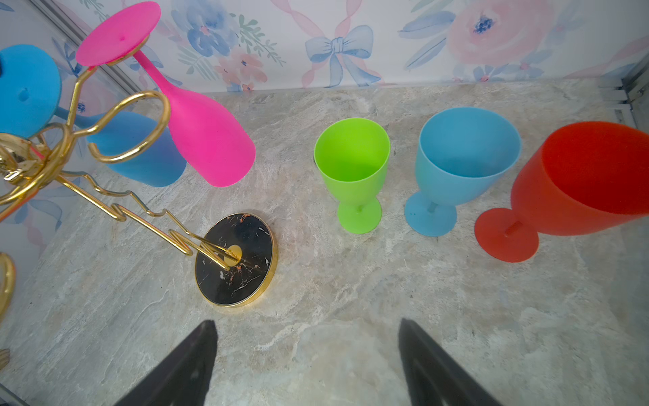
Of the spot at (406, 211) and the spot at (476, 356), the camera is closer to the spot at (476, 356).
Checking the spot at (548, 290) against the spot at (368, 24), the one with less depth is the spot at (548, 290).
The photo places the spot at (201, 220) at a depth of forty-seven centimetres.
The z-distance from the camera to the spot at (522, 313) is twenty-nine centimetres.
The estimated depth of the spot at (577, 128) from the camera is twenty-one centimetres.
